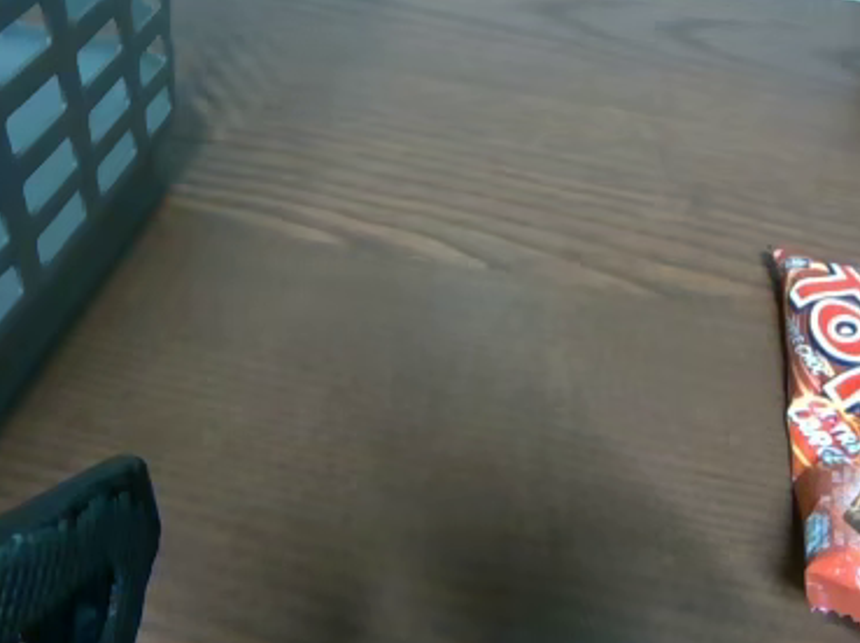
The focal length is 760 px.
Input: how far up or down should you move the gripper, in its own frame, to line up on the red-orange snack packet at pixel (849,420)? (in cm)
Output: Down: 10.6 cm.
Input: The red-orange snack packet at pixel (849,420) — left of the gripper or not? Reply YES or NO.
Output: NO
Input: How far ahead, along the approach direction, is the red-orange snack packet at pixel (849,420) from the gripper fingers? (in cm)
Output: 14.1 cm.
